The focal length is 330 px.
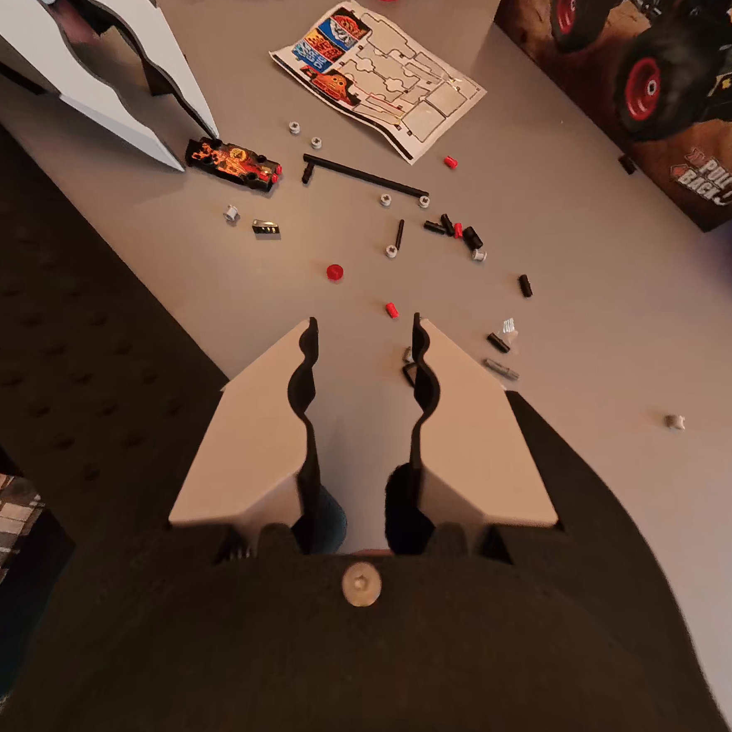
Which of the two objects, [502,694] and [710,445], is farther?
[710,445]

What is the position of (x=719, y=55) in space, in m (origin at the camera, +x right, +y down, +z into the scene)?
(0.220, -0.194, 0.199)

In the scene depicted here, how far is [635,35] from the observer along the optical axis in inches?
8.79

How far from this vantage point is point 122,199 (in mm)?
219

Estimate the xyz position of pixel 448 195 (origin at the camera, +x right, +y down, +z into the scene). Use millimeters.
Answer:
(62, -129, 245)

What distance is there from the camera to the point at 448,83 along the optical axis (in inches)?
10.54

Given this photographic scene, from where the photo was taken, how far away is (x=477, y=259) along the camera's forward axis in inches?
9.19

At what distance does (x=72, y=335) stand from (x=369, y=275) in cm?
17.2

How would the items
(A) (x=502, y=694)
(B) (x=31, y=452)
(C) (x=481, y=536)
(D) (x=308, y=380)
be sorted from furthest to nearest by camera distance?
1. (B) (x=31, y=452)
2. (D) (x=308, y=380)
3. (C) (x=481, y=536)
4. (A) (x=502, y=694)

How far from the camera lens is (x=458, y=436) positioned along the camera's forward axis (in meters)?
0.080

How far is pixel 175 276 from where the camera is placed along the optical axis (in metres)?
0.211

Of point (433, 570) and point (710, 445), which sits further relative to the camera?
point (710, 445)

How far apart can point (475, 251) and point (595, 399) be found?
0.127 m

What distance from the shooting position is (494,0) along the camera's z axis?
0.974ft

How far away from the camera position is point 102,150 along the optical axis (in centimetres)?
22.5

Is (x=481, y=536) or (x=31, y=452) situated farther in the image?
(x=31, y=452)

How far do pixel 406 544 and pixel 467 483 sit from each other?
142 mm

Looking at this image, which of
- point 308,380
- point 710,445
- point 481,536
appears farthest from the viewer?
point 710,445

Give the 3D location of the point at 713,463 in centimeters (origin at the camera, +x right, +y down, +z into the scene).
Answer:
(22.4, 6.2, 21.8)

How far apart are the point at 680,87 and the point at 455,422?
31.4 cm

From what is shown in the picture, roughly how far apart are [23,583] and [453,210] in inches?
17.50

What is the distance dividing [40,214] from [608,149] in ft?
1.343

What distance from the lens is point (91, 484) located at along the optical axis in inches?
6.46
